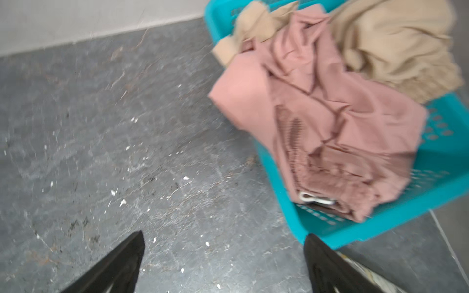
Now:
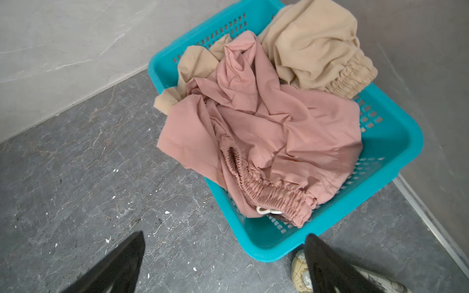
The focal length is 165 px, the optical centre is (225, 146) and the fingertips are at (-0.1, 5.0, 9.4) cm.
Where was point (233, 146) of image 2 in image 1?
[298, 117]
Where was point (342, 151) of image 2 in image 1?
[394, 158]
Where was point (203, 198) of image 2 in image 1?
[227, 172]
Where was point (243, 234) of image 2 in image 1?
[293, 215]
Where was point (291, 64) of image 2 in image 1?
[370, 49]
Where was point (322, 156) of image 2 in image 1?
[375, 157]
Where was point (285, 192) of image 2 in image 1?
[345, 181]
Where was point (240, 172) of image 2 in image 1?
[296, 149]
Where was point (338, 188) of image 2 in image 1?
[399, 191]
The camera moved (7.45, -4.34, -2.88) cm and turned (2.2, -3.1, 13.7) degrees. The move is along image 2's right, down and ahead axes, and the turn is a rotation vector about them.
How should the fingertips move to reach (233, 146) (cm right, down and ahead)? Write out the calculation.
In image 1: (298, 117)
Lens distortion: small
With the camera's turn undone = (298, 117) rotated by (-2.2, 3.1, -13.7) degrees = (300, 105)
Parallax in x = 300 − 233 = 67 px
Pixels from centre = 300 − 225 = 75 px
Depth = (focal length × move right − pixels from centre × move ahead) ÷ parallax = (165 × 7.45 − 75 × (-2.88)) ÷ 67 = (1229.25 − (-216)) ÷ 67 = 1445.25 ÷ 67 = 21.6 cm
Right of the camera = (x − centre x) × depth ÷ focal length = (233 − 225) × 21.6 ÷ 165 = 1.0 cm
Down from the camera = (y − centre y) × depth ÷ focal length = (146 − 146) × 21.6 ÷ 165 = 0.0 cm
Offset = (right, down, depth) − fingertips = (1.0, 0.0, 21.6) − (-0.1, 5.0, 9.4) = (1.1, -5.0, 12.2) cm
Between the fingers? no
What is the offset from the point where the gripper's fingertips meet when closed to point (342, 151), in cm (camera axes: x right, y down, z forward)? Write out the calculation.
In image 1: (394, 158)
Lens distortion: small
With the camera's turn undone = (394, 158) rotated by (-2.2, 3.1, -13.7) degrees = (412, 121)
Parallax in x = 412 − 342 = 70 px
Pixels from centre = 412 − 225 = 187 px
Depth = (focal length × move right − pixels from centre × move ahead) ÷ parallax = (165 × 7.45 − 187 × (-2.88)) ÷ 70 = (1229.25 − (-538.56)) ÷ 70 = 1767.81 ÷ 70 = 25.3 cm
Right of the camera ≈ 18.1 cm
Down from the camera ≈ 0.8 cm
Offset = (right, down, depth) − fingertips = (18.1, 0.8, 25.3) − (-0.1, 5.0, 9.4) = (18.2, -4.2, 15.9) cm
Between the fingers? no
